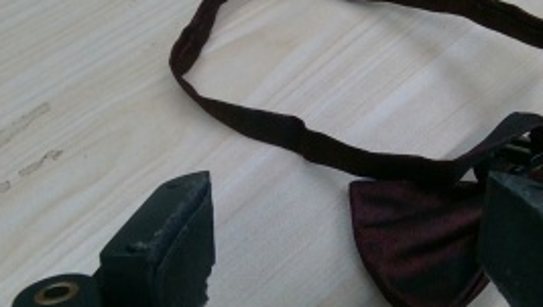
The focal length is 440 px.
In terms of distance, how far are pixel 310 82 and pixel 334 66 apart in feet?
0.045

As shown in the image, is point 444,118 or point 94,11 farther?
point 94,11

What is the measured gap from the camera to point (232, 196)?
169mm

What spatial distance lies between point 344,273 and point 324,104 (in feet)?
0.234

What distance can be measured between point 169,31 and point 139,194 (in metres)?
0.085

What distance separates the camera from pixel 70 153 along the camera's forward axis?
0.621 ft

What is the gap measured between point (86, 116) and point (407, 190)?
0.452 ft

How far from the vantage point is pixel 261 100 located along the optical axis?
19.0 cm

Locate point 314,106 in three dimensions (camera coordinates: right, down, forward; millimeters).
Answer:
(18, -19, 185)

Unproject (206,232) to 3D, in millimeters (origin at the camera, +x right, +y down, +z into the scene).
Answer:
(-14, 17, 97)

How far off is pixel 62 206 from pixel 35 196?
0.013 metres

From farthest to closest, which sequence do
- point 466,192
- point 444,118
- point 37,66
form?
point 37,66
point 444,118
point 466,192

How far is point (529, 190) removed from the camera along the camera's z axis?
83 mm

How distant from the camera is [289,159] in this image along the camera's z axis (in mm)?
174

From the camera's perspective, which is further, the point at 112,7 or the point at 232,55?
the point at 112,7

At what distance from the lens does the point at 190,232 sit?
86 mm

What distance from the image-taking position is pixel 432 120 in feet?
0.571

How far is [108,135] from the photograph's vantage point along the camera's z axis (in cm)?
19.1

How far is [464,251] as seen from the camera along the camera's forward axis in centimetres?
13.3

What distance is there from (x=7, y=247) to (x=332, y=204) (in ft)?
0.402

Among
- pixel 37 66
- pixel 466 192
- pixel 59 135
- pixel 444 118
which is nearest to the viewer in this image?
pixel 466 192

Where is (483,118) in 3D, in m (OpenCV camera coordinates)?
(0.085, -0.014, 0.171)

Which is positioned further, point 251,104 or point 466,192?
point 251,104
